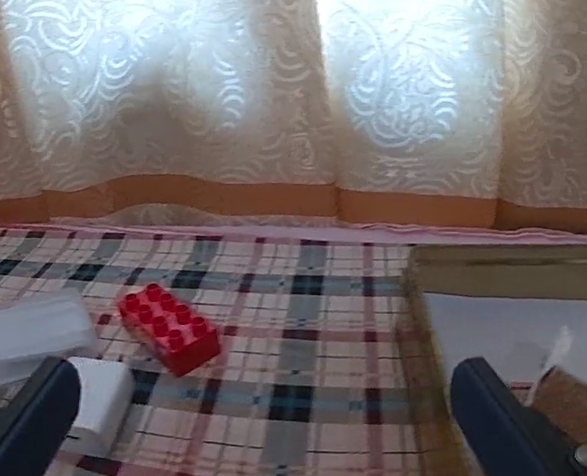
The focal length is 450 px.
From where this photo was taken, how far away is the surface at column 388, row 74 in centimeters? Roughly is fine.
31 centimetres
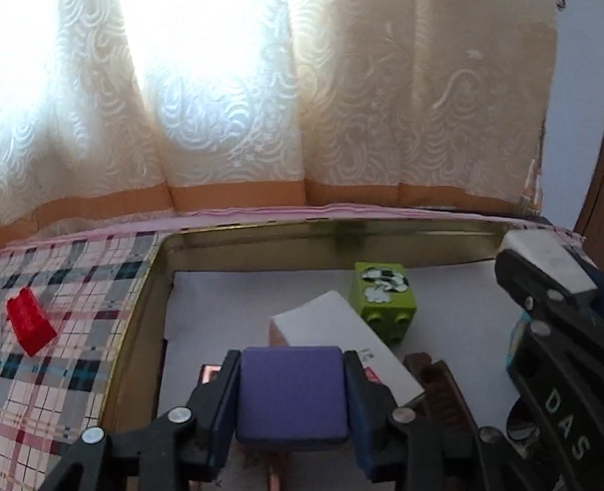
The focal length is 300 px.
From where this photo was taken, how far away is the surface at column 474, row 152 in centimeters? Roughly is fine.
30 centimetres
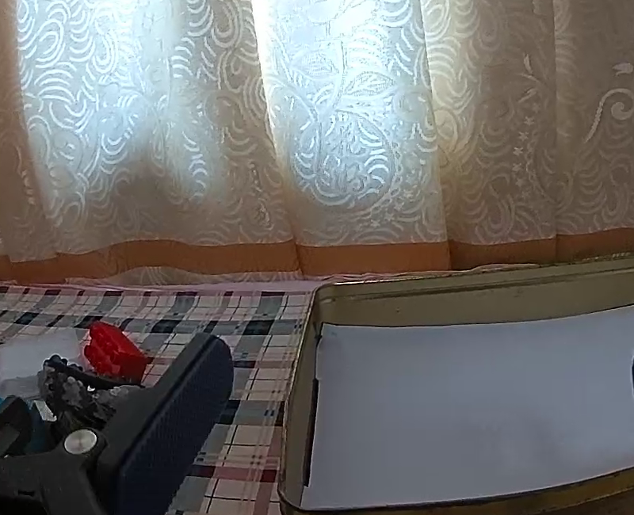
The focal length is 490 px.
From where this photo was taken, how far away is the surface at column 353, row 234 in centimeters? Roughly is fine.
45 centimetres
